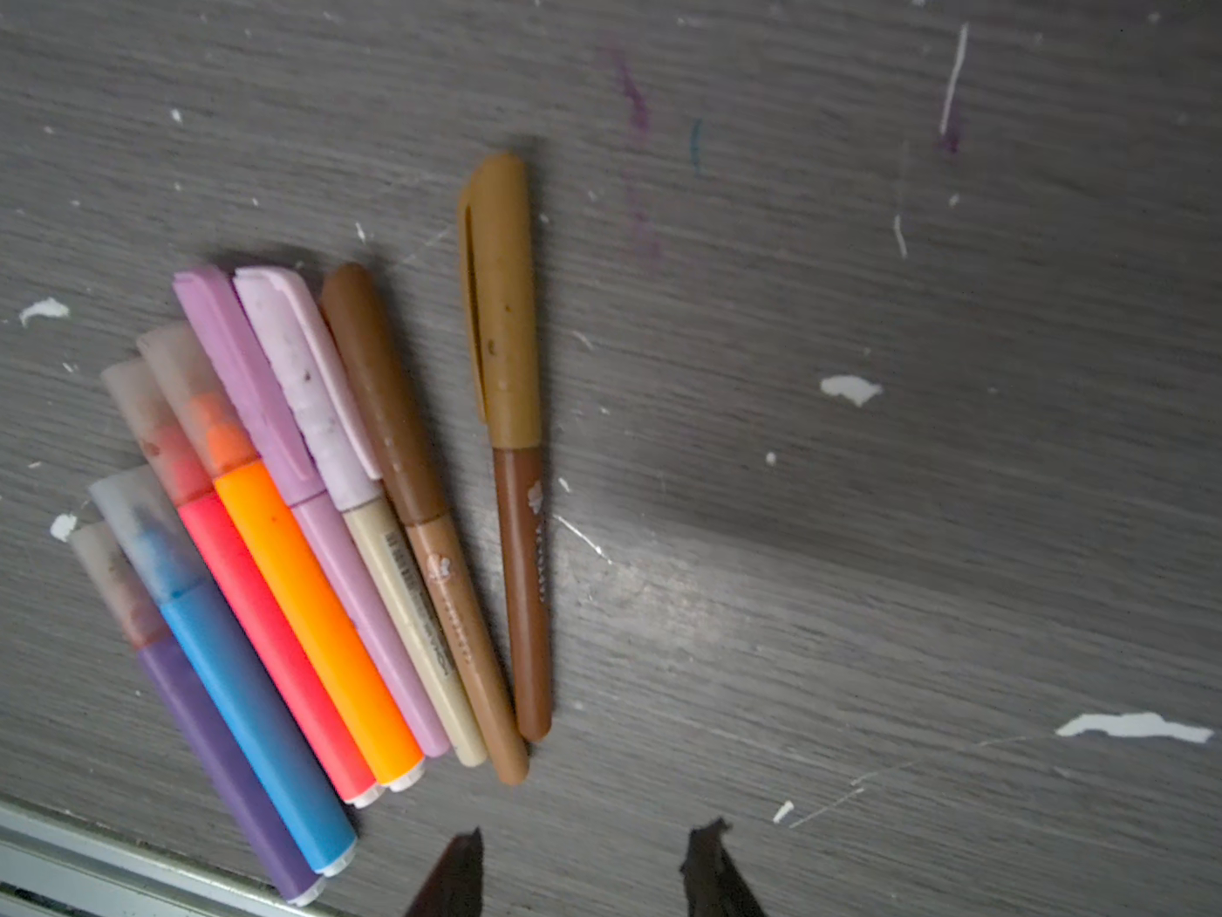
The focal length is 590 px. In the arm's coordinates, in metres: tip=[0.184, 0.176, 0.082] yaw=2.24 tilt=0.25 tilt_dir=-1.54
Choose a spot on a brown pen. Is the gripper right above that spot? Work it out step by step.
Brown pen: pixel (354, 311)
Spot straight below the gripper: (637, 635)
Gap right in the image ~ -0.066 m
Gap up in the image ~ 0.080 m
Image right, in the arm's axes = (cos(yaw), sin(yaw)) = (cos(2.24), sin(2.24)) = (-0.620, 0.784)
Image up, in the arm's axes = (-sin(yaw), cos(yaw)) = (-0.784, -0.620)
Move = gap right * image right + gap up * image up = -0.066 * (-0.620, 0.784) + 0.080 * (-0.784, -0.620) = (-0.022, -0.101) m
New position = tip + move = (0.184, 0.176) + (-0.022, -0.101) = (0.162, 0.075) m
Length of the move = sqrt((-0.022)**2 + (-0.101)**2) = 0.103 m
Lined up (within 0.02 m)? 0.103 >= 0.02, so no
